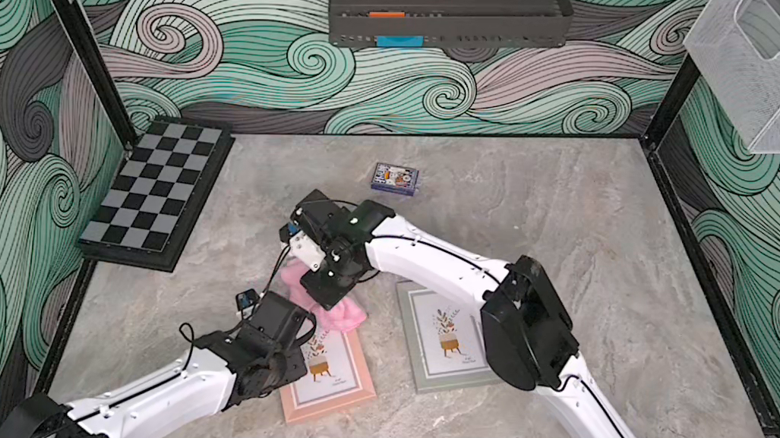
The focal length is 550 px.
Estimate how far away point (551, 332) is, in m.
0.618
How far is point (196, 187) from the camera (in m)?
1.095
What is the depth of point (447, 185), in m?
1.158
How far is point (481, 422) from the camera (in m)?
0.847
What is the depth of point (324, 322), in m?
0.930
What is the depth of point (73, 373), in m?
0.897
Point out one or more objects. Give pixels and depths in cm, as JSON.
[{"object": "blue card box", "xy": [387, 178], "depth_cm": 113.9}, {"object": "black and grey chessboard", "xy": [146, 219], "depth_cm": 104.6}]
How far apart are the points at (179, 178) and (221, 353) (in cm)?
56.9
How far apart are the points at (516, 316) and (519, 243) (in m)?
0.495
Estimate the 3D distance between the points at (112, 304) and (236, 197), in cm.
30.5
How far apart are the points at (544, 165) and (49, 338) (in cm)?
102.0
